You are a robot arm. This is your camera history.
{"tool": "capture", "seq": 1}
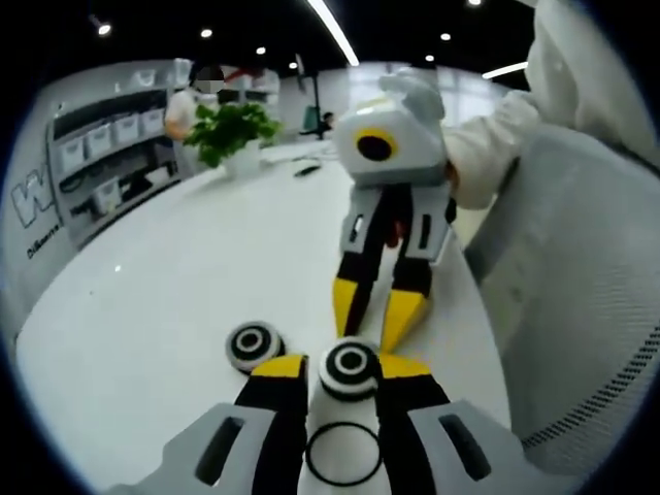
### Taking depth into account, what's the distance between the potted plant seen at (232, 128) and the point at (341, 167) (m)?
0.389 m

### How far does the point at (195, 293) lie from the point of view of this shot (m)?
0.211 m

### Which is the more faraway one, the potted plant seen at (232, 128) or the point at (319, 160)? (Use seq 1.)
the point at (319, 160)

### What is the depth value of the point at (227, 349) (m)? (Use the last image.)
0.132 m

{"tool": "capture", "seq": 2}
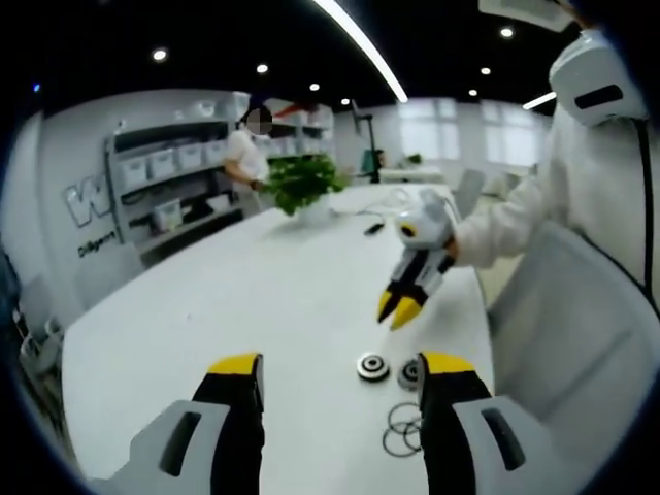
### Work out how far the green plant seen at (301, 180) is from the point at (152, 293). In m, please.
0.684 m

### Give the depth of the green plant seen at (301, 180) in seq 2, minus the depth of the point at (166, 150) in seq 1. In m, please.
-1.143 m

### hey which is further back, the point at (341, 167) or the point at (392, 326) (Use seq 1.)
the point at (341, 167)

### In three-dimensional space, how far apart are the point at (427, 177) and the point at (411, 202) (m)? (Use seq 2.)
2.441 m

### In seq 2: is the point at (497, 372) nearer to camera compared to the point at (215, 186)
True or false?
true

